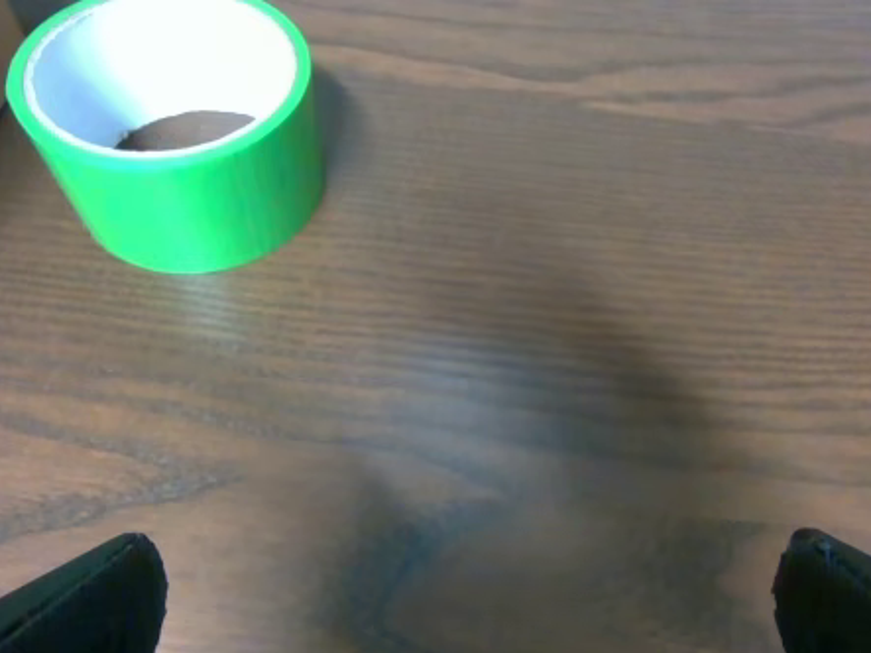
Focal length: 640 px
For pointing at the green tape roll near (x=128, y=61), the required shift in the wrist image is up.
The axial distance from the jaws to the green tape roll near (x=128, y=61) is 17.9 centimetres.
Horizontally, the green tape roll near (x=128, y=61) is offset from the gripper to the left.
